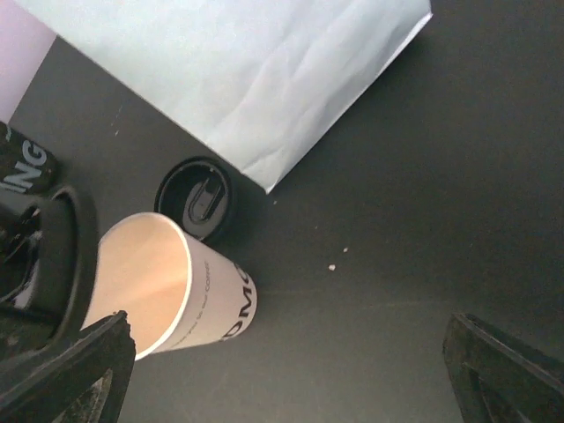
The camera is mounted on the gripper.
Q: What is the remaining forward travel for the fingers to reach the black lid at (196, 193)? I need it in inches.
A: It's 9.7 inches.
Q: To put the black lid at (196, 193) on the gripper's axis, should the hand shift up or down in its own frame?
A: In the gripper's frame, the vertical direction toward the black lid at (196, 193) is down.
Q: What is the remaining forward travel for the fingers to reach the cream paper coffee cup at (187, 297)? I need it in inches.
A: It's 3.0 inches.
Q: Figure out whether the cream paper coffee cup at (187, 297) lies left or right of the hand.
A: Left.
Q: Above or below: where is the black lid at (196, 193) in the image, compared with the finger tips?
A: In the image, the black lid at (196, 193) is above the finger tips.
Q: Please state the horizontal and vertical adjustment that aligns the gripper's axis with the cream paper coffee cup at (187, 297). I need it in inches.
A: Move the gripper 2.1 inches to the left and 2.0 inches down.
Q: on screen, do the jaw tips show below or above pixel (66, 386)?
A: In the photo, the jaw tips are above pixel (66, 386).
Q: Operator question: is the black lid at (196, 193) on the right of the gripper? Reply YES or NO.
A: NO
